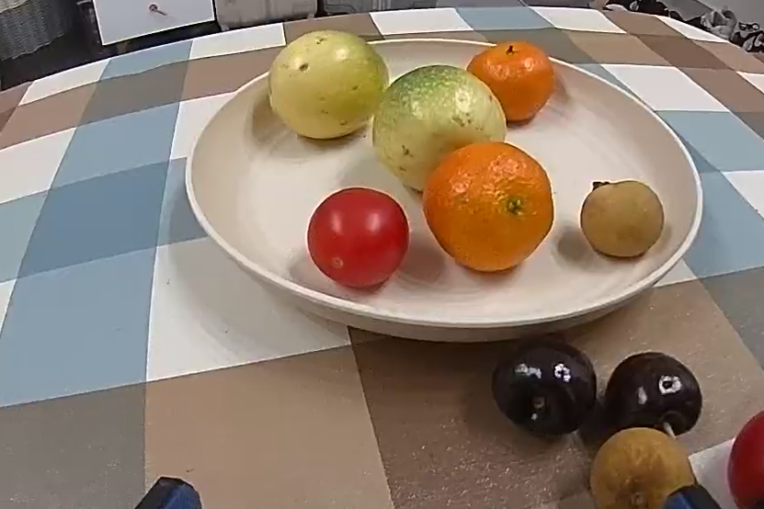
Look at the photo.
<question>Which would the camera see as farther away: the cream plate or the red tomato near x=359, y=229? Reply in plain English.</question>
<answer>Comparing the red tomato near x=359, y=229 and the cream plate, the more distant object is the cream plate.</answer>
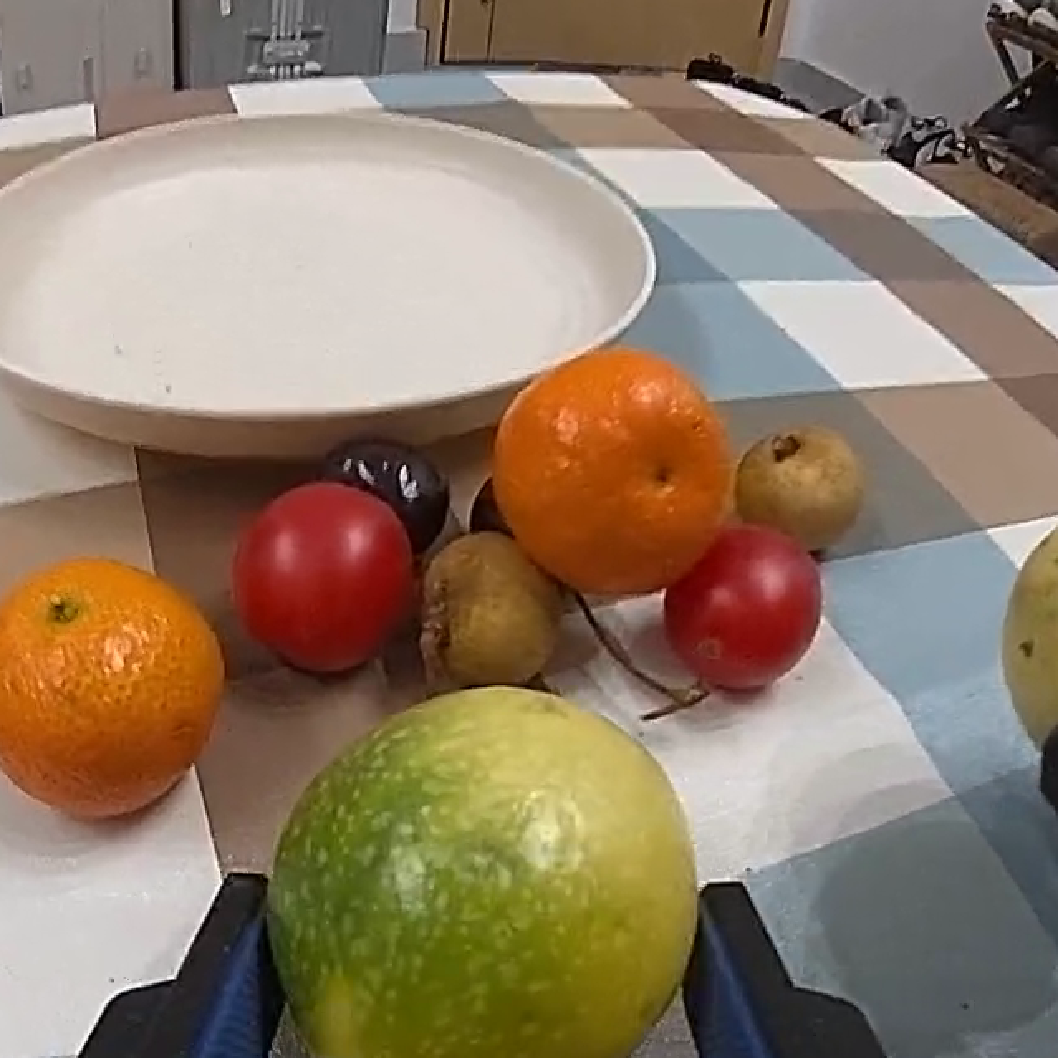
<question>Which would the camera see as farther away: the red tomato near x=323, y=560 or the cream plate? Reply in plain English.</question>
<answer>Comparing the cream plate and the red tomato near x=323, y=560, the more distant object is the cream plate.</answer>
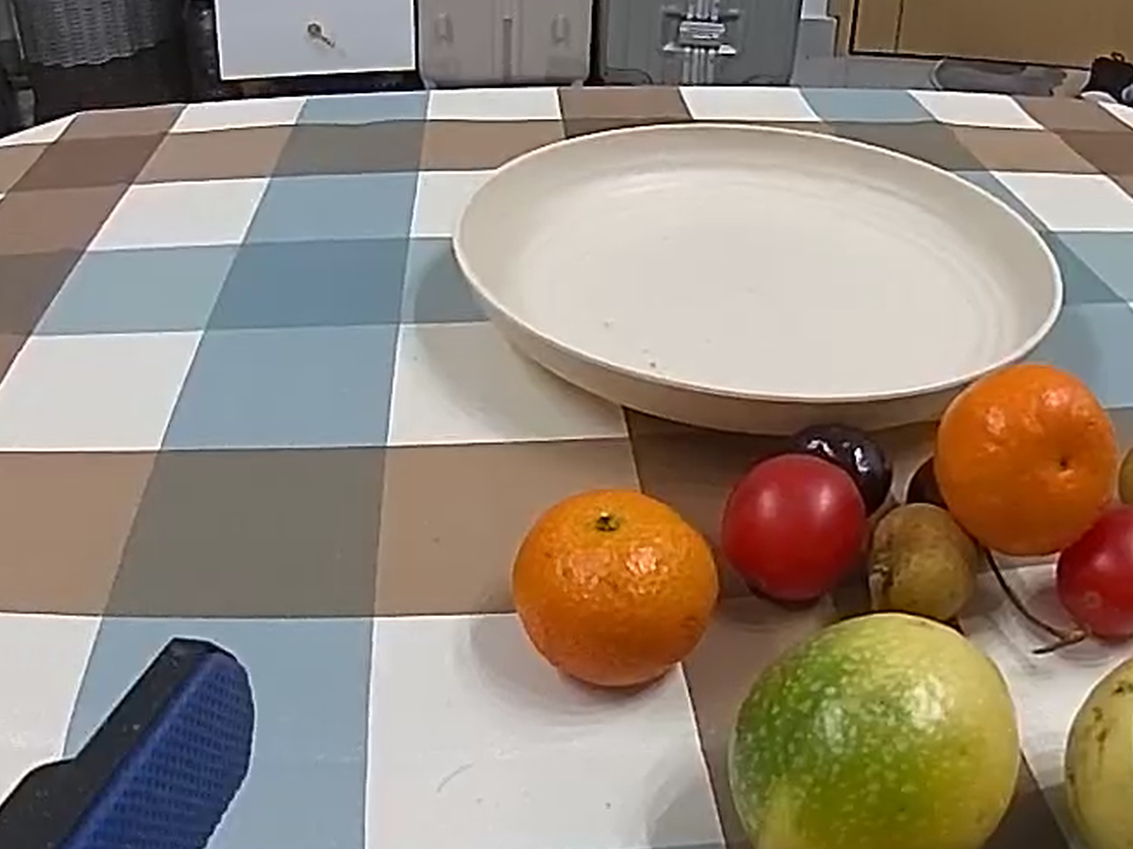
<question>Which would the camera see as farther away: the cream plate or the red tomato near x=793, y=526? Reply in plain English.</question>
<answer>Comparing the red tomato near x=793, y=526 and the cream plate, the more distant object is the cream plate.</answer>
